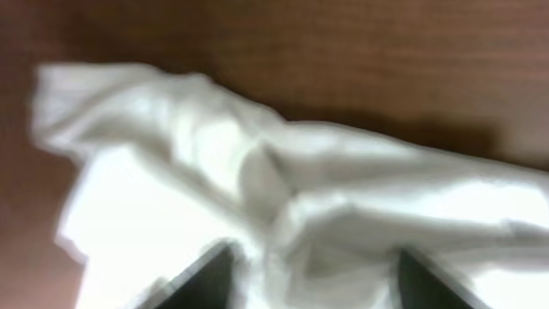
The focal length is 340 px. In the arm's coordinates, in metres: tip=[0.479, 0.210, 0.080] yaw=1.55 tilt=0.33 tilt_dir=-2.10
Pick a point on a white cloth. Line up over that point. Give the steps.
White cloth: pixel (207, 173)
Going straight down, the gripper lands at: (352, 179)
Gap right in the image ≈ -0.074 m
Gap up in the image ≈ -0.006 m
Image right, in the arm's axes = (cos(yaw), sin(yaw)) = (cos(1.55), sin(1.55)) = (0.021, 1.000)
Image up, in the arm's axes = (-sin(yaw), cos(yaw)) = (-1.000, 0.021)
Move = gap right × image right + gap up × image up = -0.074 × (0.021, 1.000) + (-0.006) × (-1.000, 0.021) = (0.004, -0.074) m
New position = tip + move = (0.479, 0.210) + (0.004, -0.074) = (0.483, 0.136) m
Distance to move = √(0.004² + (-0.074)²) = 0.074 m
Lined up before moving (within 0.02 m)? 0.074 ≥ 0.02, so no
